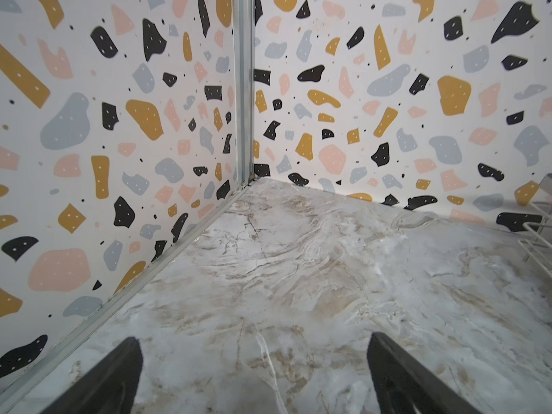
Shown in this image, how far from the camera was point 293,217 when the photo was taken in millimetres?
419

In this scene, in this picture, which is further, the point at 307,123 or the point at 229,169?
the point at 229,169

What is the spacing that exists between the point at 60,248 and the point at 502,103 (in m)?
0.64

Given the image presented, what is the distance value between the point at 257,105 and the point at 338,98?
0.564 ft

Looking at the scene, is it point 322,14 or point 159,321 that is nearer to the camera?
point 159,321

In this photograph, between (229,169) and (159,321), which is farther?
(229,169)

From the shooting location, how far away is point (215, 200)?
1.688 ft

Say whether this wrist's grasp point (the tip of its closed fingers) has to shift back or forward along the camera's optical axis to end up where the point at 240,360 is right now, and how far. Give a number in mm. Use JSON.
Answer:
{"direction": "forward", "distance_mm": 117}

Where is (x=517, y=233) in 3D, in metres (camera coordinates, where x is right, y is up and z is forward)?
(0.425, -0.044, 0.453)

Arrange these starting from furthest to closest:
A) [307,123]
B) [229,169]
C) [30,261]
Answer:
[229,169] > [307,123] > [30,261]

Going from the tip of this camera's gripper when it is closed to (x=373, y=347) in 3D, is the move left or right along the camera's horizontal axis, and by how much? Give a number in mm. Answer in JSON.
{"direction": "right", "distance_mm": 47}

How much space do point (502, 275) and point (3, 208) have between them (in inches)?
22.78

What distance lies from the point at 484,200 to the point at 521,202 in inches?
1.86

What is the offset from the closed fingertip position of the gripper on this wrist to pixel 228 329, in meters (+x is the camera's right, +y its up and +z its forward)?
(-0.040, -0.063, 0.140)

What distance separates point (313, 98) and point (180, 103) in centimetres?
25.9

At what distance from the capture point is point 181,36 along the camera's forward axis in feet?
1.14

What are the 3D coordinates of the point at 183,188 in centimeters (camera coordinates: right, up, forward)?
(-17.0, 3.0, 40.8)

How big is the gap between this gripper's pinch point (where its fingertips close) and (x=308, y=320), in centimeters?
17.1

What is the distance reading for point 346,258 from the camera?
13.14 inches

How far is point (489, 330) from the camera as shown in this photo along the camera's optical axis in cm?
26.3

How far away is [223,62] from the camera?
0.45 m

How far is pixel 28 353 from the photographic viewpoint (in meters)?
0.22

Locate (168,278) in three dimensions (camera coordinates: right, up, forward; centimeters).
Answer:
(-13.7, -8.6, 28.1)

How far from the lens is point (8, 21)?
0.591 ft

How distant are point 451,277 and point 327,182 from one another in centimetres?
28.5

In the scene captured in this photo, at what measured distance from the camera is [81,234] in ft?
0.84

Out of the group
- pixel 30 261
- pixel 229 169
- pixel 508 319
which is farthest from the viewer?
pixel 229 169
